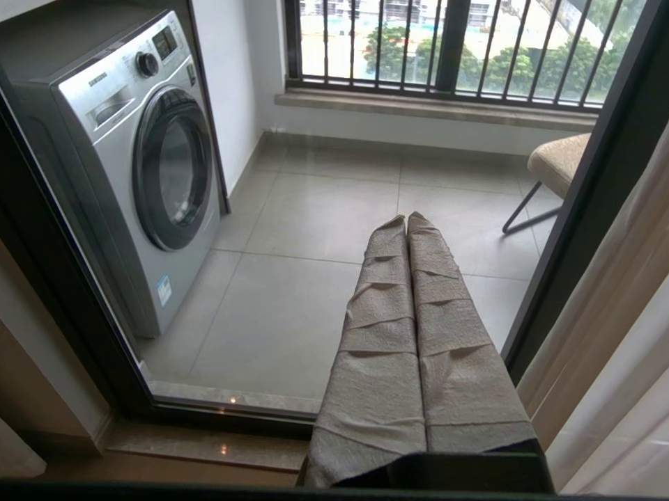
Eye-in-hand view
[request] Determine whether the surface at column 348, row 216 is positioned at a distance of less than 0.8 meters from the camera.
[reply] no
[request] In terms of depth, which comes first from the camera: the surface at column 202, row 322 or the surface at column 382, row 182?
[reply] the surface at column 202, row 322
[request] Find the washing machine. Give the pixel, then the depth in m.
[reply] column 129, row 175, 1.1 meters
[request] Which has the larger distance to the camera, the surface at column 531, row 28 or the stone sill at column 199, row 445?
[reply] the surface at column 531, row 28
